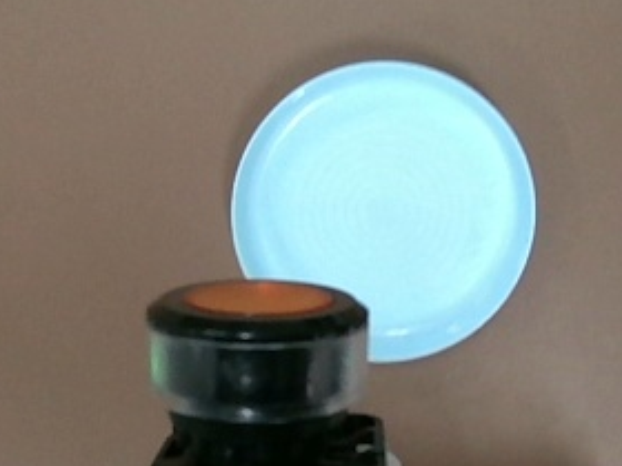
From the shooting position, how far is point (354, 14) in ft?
1.730

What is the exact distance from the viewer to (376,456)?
136 mm

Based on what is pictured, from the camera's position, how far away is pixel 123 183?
1.824ft

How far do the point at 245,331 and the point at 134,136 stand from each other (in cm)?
44.2

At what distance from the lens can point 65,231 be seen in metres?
0.565

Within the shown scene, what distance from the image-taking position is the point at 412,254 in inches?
21.57

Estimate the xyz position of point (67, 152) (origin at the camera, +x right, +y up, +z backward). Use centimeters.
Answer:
(-15.6, 5.1, -55.4)

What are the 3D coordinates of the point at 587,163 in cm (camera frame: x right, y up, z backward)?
(17.1, 4.3, -53.5)

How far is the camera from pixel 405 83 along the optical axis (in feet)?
1.715

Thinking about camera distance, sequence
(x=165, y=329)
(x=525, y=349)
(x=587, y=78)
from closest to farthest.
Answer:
1. (x=165, y=329)
2. (x=587, y=78)
3. (x=525, y=349)

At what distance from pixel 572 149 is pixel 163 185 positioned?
25.7 centimetres

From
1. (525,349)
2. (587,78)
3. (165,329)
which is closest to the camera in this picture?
(165,329)

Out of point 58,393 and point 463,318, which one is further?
point 58,393

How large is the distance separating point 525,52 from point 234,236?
20.9cm

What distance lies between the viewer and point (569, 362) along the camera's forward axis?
0.561m

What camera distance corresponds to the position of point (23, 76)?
54.7 cm

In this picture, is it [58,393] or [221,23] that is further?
[58,393]

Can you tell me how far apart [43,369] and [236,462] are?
489 millimetres

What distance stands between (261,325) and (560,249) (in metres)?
0.451

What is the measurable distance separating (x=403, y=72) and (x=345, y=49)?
0.128ft

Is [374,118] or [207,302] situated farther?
[374,118]

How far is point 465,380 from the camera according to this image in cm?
56.8

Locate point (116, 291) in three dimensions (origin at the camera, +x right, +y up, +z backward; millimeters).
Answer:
(-129, -40, -570)
